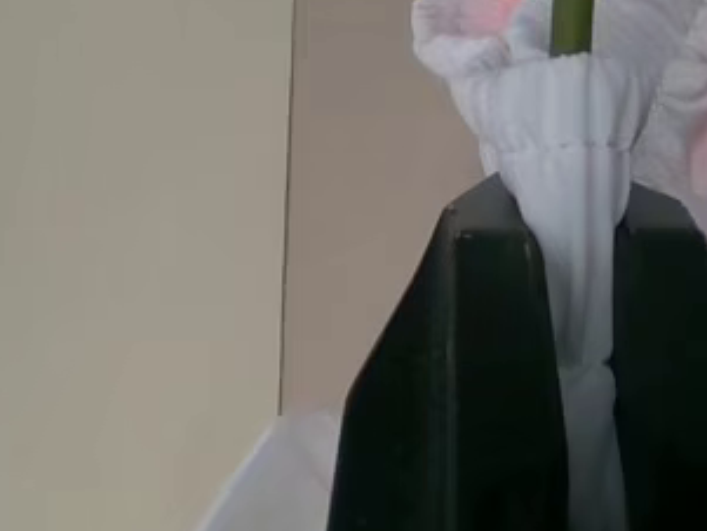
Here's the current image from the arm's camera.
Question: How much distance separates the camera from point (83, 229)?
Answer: about 39.0 centimetres

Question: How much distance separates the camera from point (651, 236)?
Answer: about 7.1 centimetres

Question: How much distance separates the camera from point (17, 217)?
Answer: about 41.2 centimetres

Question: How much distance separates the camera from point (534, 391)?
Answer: about 6.4 centimetres

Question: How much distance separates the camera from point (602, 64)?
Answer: about 7.5 centimetres

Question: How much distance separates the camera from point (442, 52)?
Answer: about 10.6 centimetres

